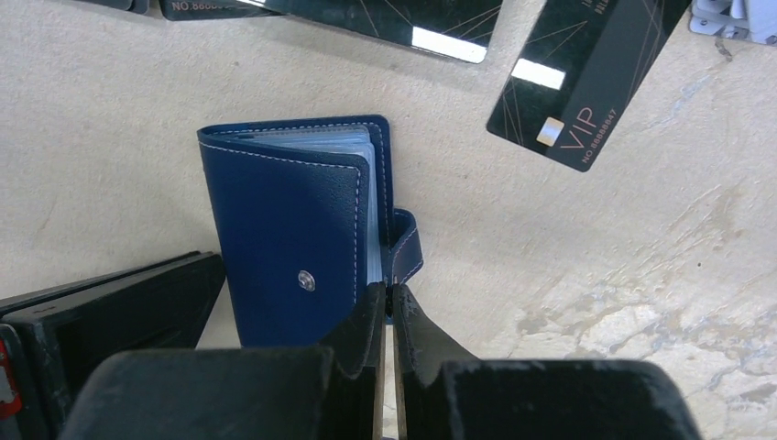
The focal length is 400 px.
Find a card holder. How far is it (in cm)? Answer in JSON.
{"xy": [319, 238], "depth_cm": 16.2}
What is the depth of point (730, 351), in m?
0.235
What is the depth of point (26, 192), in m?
0.169
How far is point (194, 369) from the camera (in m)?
0.033
